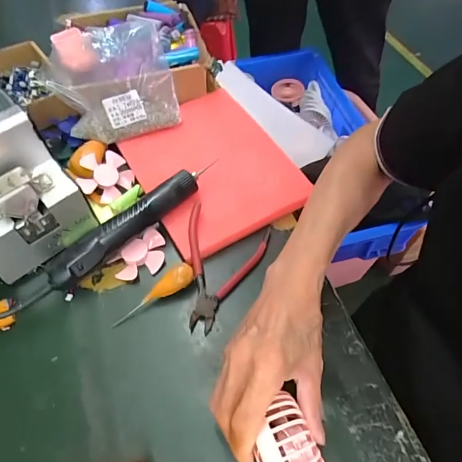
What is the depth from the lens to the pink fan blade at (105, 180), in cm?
49.9
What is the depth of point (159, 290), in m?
0.401
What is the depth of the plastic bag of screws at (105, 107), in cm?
53.5
